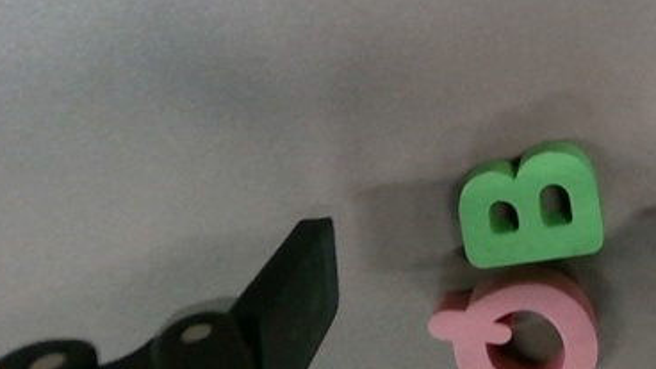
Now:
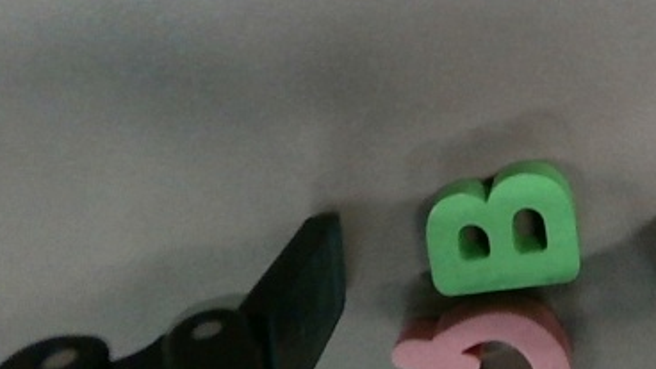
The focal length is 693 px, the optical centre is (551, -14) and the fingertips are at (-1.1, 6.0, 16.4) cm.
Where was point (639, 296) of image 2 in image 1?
out of view
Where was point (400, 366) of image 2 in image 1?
[436, 335]
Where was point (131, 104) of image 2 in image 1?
[175, 95]
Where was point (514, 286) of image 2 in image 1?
[542, 257]
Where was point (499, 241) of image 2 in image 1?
[527, 216]
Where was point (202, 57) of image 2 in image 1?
[246, 50]
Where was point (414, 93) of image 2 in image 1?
[444, 79]
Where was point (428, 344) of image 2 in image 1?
[462, 315]
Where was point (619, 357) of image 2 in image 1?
[643, 326]
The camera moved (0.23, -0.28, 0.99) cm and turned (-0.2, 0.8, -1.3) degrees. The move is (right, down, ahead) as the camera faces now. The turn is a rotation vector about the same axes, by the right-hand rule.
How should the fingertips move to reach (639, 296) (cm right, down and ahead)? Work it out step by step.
In image 1: out of view, so can't triangulate
Estimated depth ≈ 15.4 cm
Right of the camera = (x - centre x) × depth / focal length = (639 - 551) × 15.4 / 693 = 2.0 cm
Down from the camera = (y - centre y) × depth / focal length = (296 - (-14)) × 15.4 / 693 = 6.9 cm
From the fingertips = (right, down, depth) - fingertips = (2.0, 6.9, 15.4) - (-1.1, 6.0, 16.4) = (3.1, 0.9, -1.0) cm
Would the fingertips close on that exact spot? maybe
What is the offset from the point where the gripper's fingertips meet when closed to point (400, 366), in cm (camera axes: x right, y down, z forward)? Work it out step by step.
In image 1: (436, 335)
Lens distortion: small
With the camera's turn undone = (436, 335) rotated by (0.2, -0.8, 1.3) degrees = (418, 330)
Disparity in y = 330 - 366 = -36 px
Pixels from centre = 330 - (-14) = 344 px
Depth = (focal length × move down - pixels from centre × move ahead) / disparity = (693 × (-0.28) - 344 × 0.99) / (-36) = (-194.04 - 340.56) / (-36) = -534.6 / (-36) = 14.9 cm
Right of the camera = (x - centre x) × depth / focal length = (400 - 551) × 14.9 / 693 = -3.2 cm
Down from the camera = (y - centre y) × depth / focal length = (366 - (-14)) × 14.9 / 693 = 8.2 cm
From the fingertips = (right, down, depth) - fingertips = (-3.2, 8.2, 14.9) - (-1.1, 6.0, 16.4) = (-2.1, 2.2, -1.5) cm
Would the fingertips close on that exact spot? no
